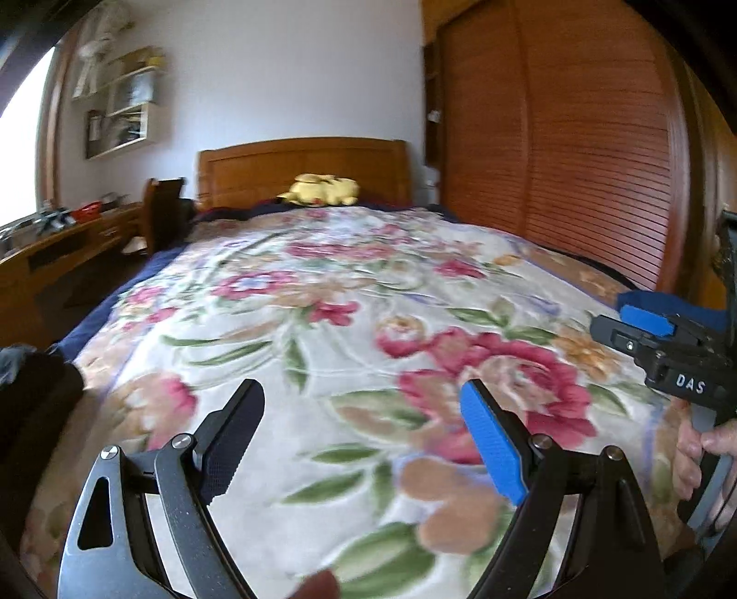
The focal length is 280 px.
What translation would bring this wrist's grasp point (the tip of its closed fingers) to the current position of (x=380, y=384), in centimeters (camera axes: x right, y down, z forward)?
(2.4, 5.2, 20.3)

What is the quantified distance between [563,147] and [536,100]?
24.9 centimetres

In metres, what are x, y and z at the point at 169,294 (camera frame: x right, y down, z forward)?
(-0.468, -0.044, 0.586)

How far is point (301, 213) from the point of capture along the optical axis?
1345 millimetres

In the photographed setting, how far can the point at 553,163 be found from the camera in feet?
2.561

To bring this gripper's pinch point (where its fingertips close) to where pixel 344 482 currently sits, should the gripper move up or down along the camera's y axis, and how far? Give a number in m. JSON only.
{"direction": "down", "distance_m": 0.111}

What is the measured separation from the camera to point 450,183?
1466 mm

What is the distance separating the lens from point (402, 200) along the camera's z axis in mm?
1794

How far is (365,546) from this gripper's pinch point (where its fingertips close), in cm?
13.9

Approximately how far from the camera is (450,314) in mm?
500

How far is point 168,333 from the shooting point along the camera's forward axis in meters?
0.425

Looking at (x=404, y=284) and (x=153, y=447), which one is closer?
(x=153, y=447)

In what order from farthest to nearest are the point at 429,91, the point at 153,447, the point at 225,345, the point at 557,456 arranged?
the point at 429,91
the point at 225,345
the point at 153,447
the point at 557,456

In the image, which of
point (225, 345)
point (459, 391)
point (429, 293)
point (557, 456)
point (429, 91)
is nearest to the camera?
point (557, 456)

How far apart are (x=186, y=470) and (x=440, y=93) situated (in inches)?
74.84

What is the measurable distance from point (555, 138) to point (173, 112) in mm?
2131

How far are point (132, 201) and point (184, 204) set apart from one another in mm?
601

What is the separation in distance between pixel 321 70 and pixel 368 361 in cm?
195.2

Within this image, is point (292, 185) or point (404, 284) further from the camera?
point (292, 185)

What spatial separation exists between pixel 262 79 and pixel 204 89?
0.399 meters

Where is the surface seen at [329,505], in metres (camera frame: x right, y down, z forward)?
(-0.026, 0.156, 0.191)

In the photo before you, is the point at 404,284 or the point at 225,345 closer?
the point at 225,345

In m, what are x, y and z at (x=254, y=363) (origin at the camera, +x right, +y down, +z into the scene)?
(-0.143, 0.070, 0.363)

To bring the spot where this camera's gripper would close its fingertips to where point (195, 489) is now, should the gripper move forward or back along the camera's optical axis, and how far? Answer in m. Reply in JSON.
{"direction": "back", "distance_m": 0.075}

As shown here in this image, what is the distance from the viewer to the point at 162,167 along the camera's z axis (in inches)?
54.14

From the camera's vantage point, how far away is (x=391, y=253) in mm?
849

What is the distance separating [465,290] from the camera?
0.587 m
